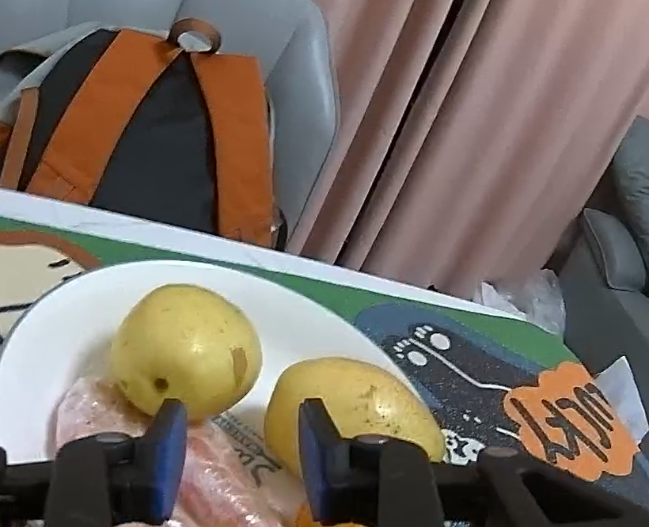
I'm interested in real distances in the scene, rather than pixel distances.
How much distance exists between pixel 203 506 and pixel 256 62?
0.570 m

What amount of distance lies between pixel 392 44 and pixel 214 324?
135.4 centimetres

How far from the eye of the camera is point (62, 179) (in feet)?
1.771

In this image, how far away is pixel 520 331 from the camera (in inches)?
20.16

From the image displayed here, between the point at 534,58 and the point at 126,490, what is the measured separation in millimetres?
1726

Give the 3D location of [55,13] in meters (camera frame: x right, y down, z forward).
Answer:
(-0.326, -0.316, 0.631)

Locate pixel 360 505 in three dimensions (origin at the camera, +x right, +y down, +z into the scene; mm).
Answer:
(7, 44, 102)

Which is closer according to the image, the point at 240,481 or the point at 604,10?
the point at 240,481

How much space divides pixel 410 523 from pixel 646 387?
1.793 m

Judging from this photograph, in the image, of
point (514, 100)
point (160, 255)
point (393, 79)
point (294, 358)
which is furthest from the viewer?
point (514, 100)

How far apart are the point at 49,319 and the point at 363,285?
268mm

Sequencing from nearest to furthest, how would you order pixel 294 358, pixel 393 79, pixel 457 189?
pixel 294 358 → pixel 393 79 → pixel 457 189

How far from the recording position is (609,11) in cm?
153.8

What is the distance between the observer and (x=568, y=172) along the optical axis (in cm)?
187.9

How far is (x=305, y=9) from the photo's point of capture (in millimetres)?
733

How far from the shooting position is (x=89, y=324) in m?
0.259

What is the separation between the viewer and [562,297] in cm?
198.9

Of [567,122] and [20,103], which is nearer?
[20,103]

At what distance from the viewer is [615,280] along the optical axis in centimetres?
184.4

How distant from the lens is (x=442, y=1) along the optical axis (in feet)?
4.567

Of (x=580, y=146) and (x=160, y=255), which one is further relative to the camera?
(x=580, y=146)

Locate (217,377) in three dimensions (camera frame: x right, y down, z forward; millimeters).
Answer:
(-43, 47, 236)

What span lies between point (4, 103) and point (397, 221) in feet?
4.428
